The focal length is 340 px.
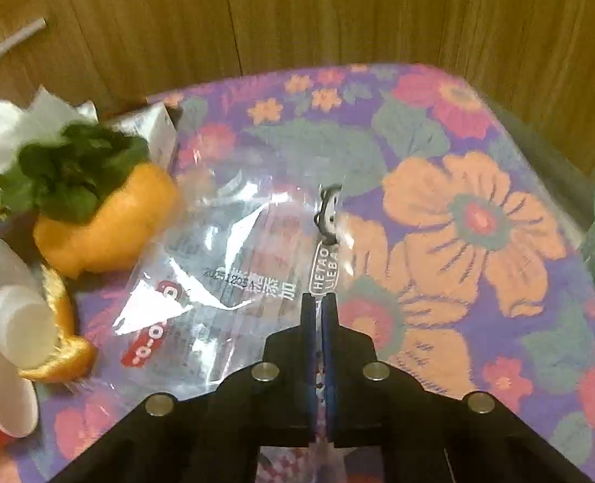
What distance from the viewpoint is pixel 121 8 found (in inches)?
11.59

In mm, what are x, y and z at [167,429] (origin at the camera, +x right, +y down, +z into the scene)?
(-29, 41, 61)

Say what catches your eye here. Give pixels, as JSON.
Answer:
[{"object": "clear plastic wrapper", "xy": [222, 274]}, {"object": "white tissue", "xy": [20, 121]}]

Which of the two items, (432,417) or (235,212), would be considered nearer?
(432,417)

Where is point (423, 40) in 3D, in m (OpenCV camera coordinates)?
(0.229, -0.374, 0.515)

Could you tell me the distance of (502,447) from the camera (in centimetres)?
5.0

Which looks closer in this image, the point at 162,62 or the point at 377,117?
the point at 377,117

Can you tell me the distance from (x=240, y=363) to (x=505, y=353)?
123 mm

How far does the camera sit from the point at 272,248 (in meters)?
0.176

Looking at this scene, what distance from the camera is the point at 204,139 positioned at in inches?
9.58

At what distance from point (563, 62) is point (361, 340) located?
57.4 cm

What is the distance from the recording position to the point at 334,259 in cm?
17.0

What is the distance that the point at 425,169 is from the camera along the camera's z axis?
200 mm

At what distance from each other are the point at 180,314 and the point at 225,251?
42 millimetres

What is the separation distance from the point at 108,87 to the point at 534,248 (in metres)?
0.489

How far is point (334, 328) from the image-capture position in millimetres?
101

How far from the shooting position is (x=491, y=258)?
159mm

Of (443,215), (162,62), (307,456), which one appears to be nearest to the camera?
(307,456)
